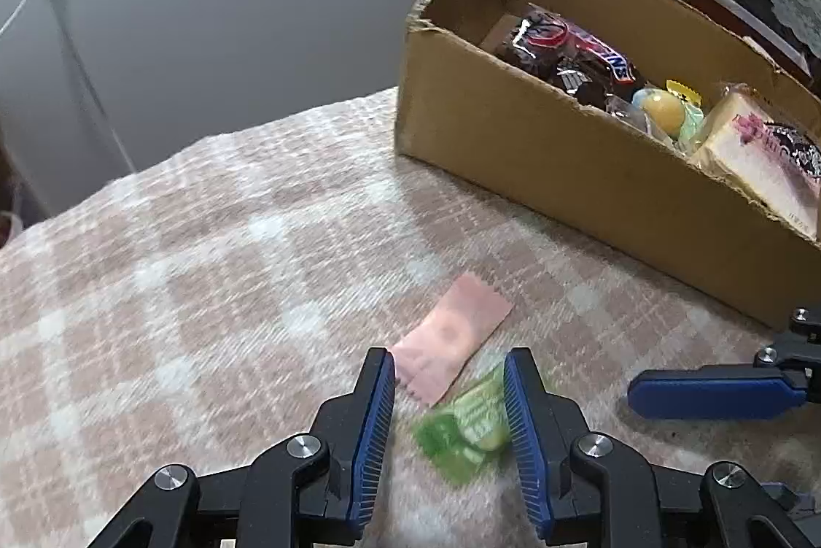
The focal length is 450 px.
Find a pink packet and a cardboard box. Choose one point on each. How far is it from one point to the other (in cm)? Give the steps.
Pink packet: pixel (431, 354), depth ≈ 14.2 cm
Cardboard box: pixel (472, 114), depth ≈ 15.4 cm
Difference across the image ≈ 8.3 cm
Depth difference = 15.4 - 14.2 = 1.2 cm
Straight-line distance = sqrt(difference across the image^2 + depth difference^2) = sqrt(8.3^2 + 1.2^2) = 8.4 cm
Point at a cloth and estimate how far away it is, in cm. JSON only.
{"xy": [188, 315], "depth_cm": 13.2}
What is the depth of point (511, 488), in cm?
12.6
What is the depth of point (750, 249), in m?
0.146
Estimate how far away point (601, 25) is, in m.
0.258
